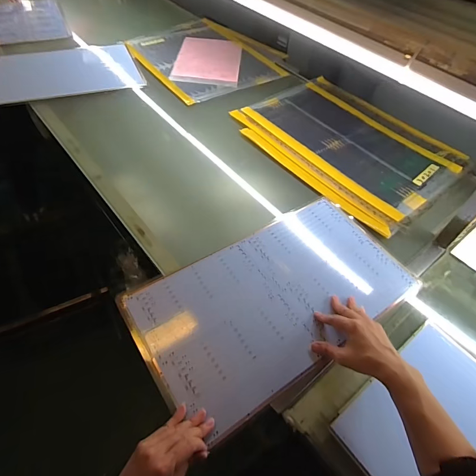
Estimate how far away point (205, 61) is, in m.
1.142
